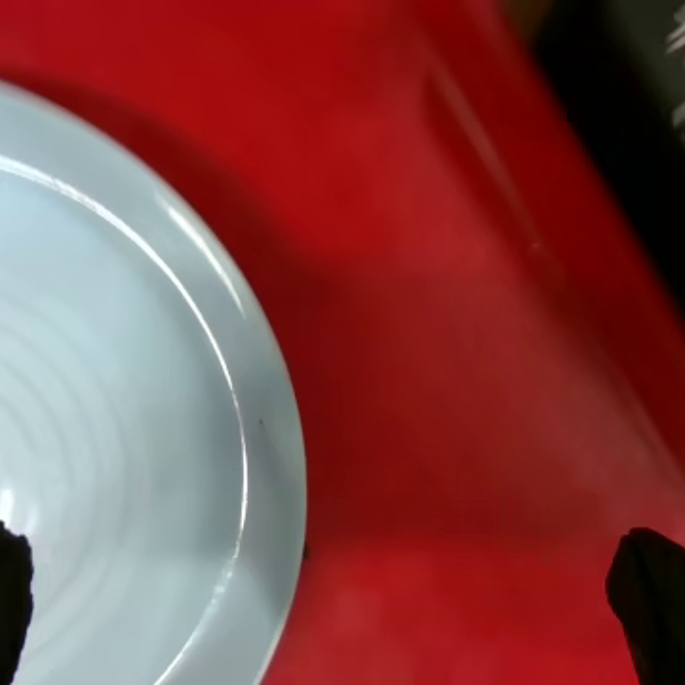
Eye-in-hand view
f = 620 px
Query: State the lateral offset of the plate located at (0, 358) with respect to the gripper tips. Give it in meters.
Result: In the left-right direction, the plate located at (0, 358) is displaced from the claw by 0.075m left.
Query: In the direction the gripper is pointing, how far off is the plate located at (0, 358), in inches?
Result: In the pointing direction, the distance still to close between the jaws and the plate located at (0, 358) is 2.2in.
